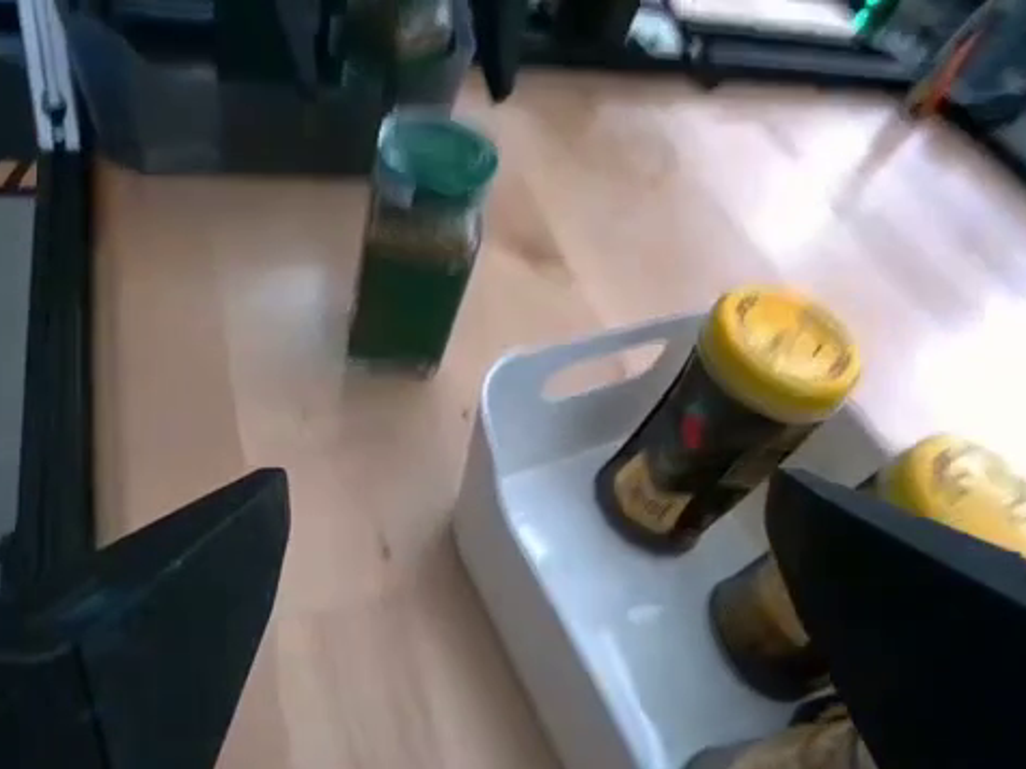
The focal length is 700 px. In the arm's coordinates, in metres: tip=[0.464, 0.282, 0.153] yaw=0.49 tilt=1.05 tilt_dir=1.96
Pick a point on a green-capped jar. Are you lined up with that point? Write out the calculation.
Green-capped jar: at (421, 238)
Spot straight below the gripper: (417, 737)
Gap right in the image ≈ -0.015 m
Gap up in the image ≈ 0.143 m
Image right, in the arm's axes = (cos(yaw), sin(yaw)) = (cos(0.49), sin(0.49)) = (0.882, 0.471)
Image up, in the arm's axes = (-sin(yaw), cos(yaw)) = (-0.471, 0.882)
Move = gap right · image right + gap up · image up = -0.015 · (0.882, 0.471) + 0.143 · (-0.471, 0.882) = (-0.081, 0.119) m
New position = tip + move = (0.464, 0.282) + (-0.081, 0.119) = (0.383, 0.401) m
Distance to move = √((-0.081)² + 0.119²) = 0.144 m
Lined up (within 0.02 m)? 0.144 ≥ 0.02, so no
